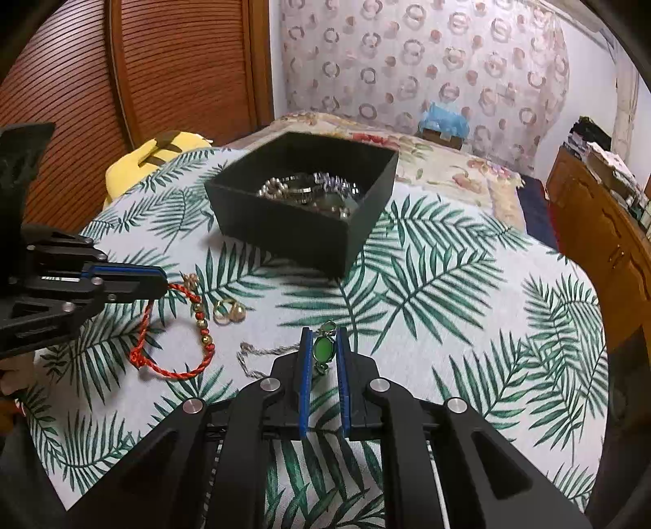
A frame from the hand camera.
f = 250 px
Q: Pixel (x=369, y=215) — depth?
A: 18.2cm
Q: Tell me which of the black open box located at (x=301, y=207) and the yellow plush located at (x=154, y=159) is more distant from the lens.
A: the yellow plush
Q: which is deeper pixel (x=302, y=202) or the green oval pendant located at (x=323, y=348)
A: pixel (x=302, y=202)
